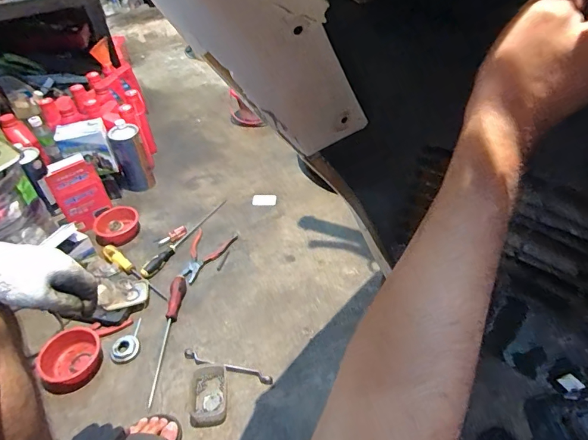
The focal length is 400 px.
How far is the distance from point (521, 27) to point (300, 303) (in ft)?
2.685

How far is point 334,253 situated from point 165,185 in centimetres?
64.0

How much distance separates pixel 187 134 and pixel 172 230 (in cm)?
62.9

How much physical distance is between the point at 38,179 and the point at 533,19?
4.209 feet

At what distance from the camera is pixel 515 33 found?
0.222 m

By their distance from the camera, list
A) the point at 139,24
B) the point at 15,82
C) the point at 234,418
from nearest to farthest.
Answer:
the point at 234,418
the point at 15,82
the point at 139,24

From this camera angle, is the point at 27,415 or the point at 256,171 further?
the point at 256,171

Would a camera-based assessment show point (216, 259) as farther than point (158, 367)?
Yes

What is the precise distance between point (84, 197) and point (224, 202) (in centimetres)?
39.1

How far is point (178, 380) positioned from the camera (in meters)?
0.844

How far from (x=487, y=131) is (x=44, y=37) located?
2183 mm

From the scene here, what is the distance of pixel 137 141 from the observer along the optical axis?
124.0cm

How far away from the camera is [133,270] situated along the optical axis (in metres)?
1.054

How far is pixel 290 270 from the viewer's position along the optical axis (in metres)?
1.050

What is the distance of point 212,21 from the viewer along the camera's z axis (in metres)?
0.297

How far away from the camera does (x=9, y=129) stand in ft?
3.986

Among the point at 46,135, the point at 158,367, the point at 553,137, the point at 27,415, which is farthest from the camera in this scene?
the point at 46,135

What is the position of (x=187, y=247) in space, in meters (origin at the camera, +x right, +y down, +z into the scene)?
(-0.294, 0.076, 1.115)

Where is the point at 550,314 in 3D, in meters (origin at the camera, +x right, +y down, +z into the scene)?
(0.319, 0.118, 0.503)

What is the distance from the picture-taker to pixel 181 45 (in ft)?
7.465

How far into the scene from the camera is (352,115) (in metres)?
0.482

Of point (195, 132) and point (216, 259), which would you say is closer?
point (216, 259)

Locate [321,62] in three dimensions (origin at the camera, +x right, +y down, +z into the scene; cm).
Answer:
(2.8, -16.1, 41.4)
